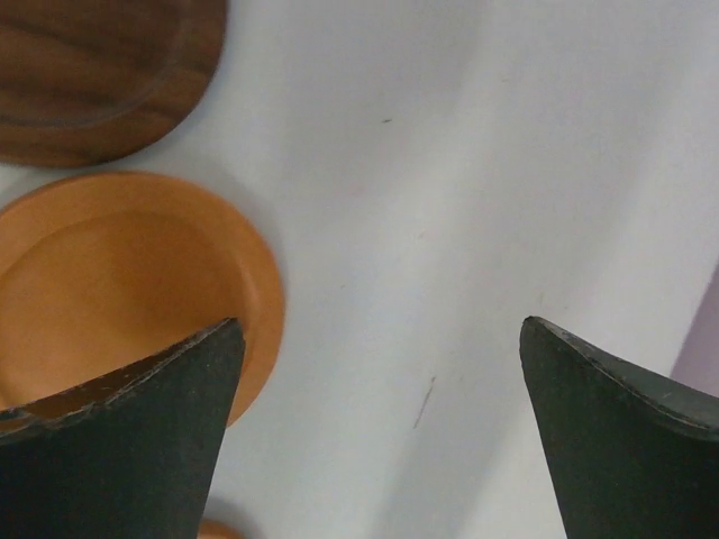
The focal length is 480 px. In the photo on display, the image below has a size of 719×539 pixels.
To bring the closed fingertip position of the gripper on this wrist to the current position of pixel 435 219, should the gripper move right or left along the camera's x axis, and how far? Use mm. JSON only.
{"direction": "right", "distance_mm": 25}

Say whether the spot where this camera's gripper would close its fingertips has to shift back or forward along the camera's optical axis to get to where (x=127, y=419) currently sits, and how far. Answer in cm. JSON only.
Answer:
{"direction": "back", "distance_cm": 6.3}

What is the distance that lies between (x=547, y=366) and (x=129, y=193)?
4.74 inches

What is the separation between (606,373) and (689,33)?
10.49 inches

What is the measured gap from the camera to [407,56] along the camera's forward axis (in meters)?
0.170

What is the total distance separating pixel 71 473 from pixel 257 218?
0.317 ft

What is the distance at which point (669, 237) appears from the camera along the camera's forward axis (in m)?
0.306

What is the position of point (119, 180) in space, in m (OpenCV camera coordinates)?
(-0.064, -0.024, 0.131)

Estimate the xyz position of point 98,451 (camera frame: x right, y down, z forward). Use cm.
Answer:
(-4.2, 2.9, 7.8)

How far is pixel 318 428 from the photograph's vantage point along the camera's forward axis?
190mm

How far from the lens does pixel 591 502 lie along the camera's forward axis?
96 millimetres

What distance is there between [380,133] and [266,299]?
7.1cm

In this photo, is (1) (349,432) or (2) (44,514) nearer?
(2) (44,514)

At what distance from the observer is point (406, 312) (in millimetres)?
199

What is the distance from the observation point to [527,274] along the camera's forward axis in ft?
0.774

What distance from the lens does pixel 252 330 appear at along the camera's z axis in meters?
0.164

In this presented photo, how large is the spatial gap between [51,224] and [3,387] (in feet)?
0.148

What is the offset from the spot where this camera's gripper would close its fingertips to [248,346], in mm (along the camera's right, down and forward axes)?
(-43, 8, 15)

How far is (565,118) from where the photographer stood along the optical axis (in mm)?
223

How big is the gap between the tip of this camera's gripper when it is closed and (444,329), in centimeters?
7.2

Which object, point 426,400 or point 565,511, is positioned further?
point 426,400

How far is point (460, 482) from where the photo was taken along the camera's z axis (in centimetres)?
24.9

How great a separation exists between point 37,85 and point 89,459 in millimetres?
88

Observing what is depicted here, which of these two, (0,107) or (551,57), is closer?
(0,107)

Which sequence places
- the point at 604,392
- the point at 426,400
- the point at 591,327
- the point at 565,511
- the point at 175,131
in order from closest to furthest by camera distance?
the point at 604,392
the point at 565,511
the point at 175,131
the point at 426,400
the point at 591,327

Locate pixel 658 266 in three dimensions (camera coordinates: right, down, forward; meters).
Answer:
(0.197, -0.002, 0.308)

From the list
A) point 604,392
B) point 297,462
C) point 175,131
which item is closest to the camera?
point 604,392
